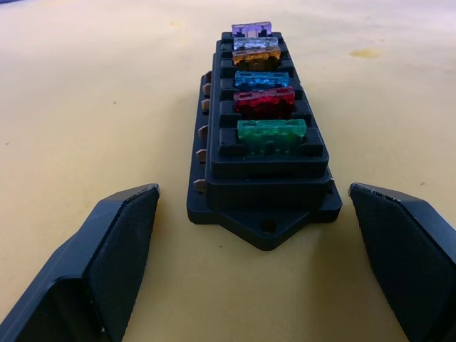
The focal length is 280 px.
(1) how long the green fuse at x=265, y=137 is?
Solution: 0.8 in
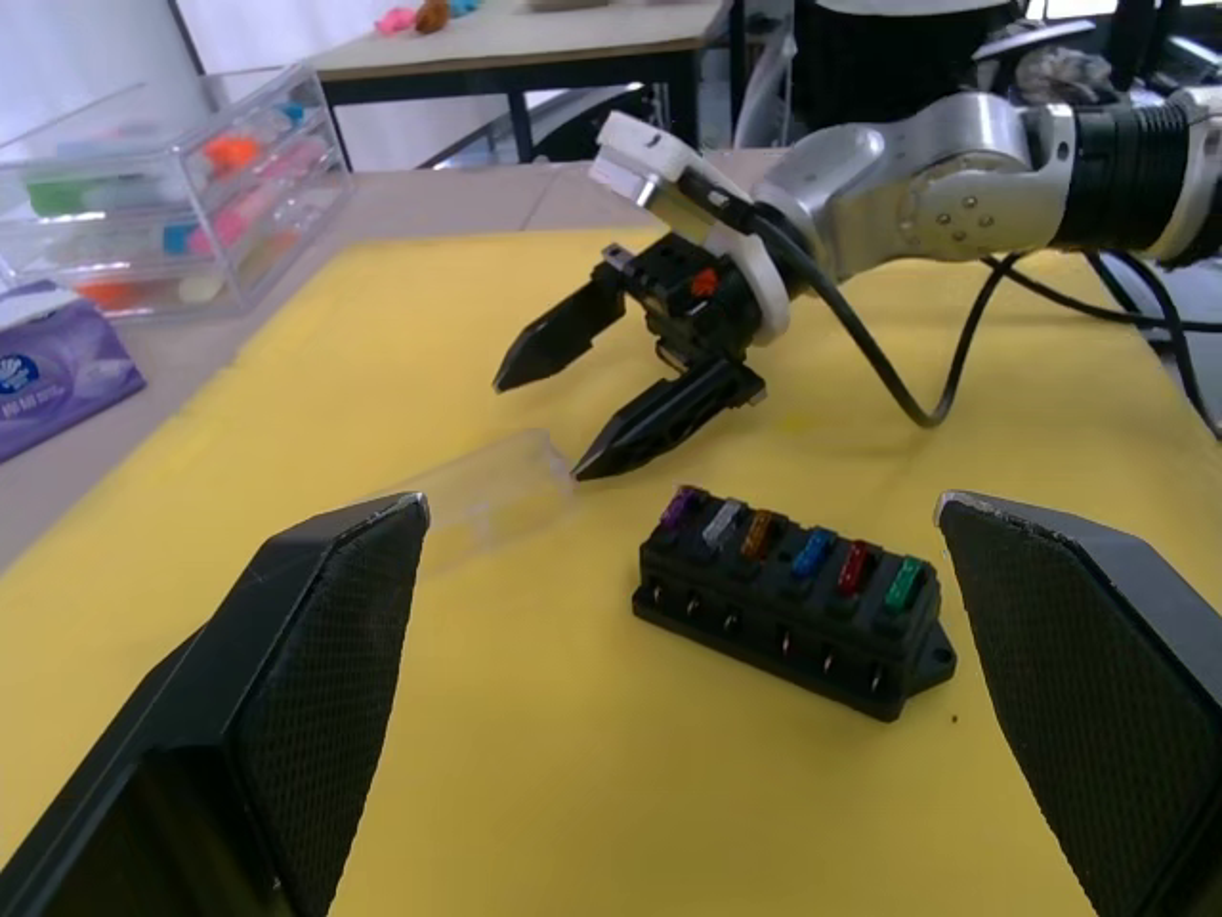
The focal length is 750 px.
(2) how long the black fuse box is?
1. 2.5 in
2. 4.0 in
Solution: 2. 4.0 in
